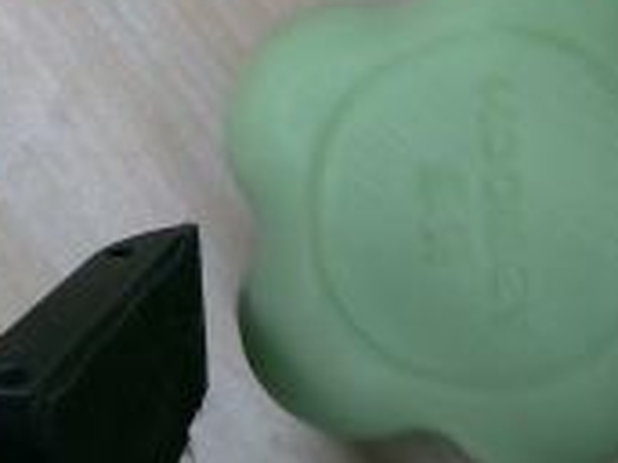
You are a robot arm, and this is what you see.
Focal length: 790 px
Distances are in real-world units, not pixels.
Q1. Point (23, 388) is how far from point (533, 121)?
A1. approx. 2.1 in

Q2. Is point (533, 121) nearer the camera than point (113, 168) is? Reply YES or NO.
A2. YES

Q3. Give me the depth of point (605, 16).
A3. approx. 3.2 in

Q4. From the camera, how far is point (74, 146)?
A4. approx. 5.0 in

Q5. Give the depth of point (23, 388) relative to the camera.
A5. approx. 2.6 in

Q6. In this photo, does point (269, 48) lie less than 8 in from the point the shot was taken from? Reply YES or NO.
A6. YES

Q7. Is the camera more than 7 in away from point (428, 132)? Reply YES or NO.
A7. NO

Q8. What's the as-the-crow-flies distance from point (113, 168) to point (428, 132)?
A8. approx. 2.4 in

